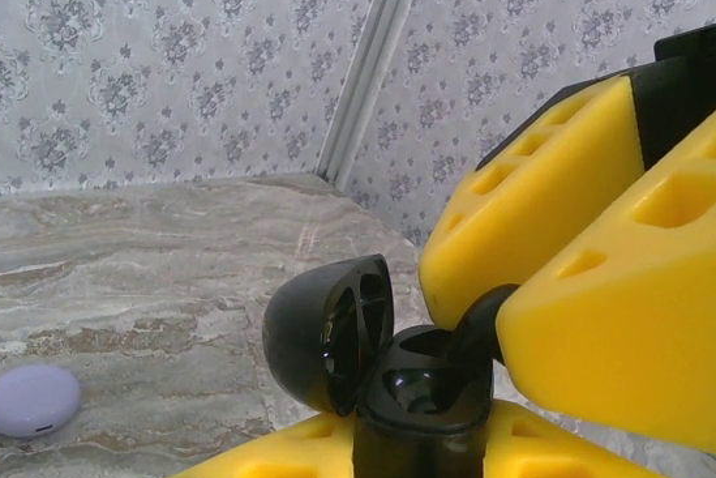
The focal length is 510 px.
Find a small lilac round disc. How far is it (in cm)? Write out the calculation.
Location: (33, 400)
Endpoints: (33, 365), (33, 436)
Apparent size = 436 - 365 = 71 px
True size ≈ 4.5 cm
Distance from the camera = focal length * true size / apparent size = 510 * 4.5 / 71 = 32.3 cm
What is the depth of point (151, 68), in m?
0.56
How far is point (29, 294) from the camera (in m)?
0.39
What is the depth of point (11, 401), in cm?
29.8
